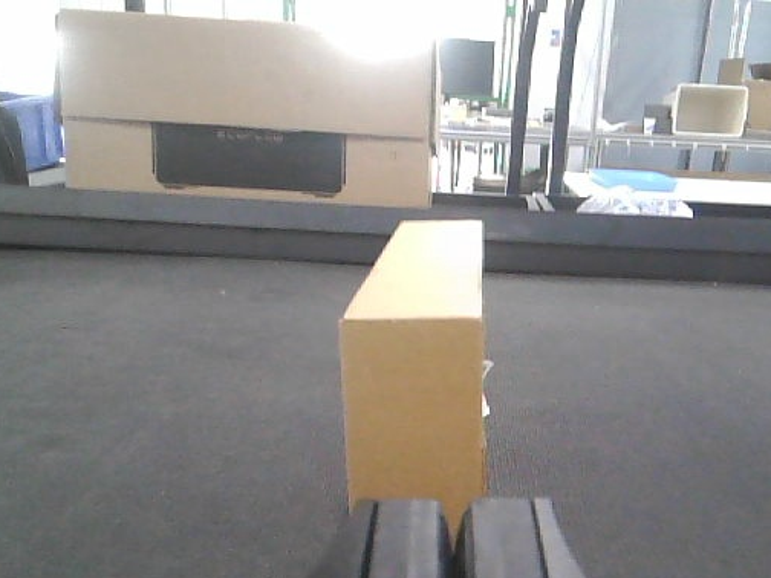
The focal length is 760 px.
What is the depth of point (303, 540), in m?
0.402
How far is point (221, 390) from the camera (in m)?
0.591
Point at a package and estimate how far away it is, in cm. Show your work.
Position in the image: (415, 367)
Edge pixels: (341, 376), (485, 376)
Apparent size = 485 - 341 = 144 px
Actual size: about 6.0 cm
Depth = focal length * actual size / apparent size = 760 * 6.0 / 144 = 31.7 cm
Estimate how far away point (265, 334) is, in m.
0.721
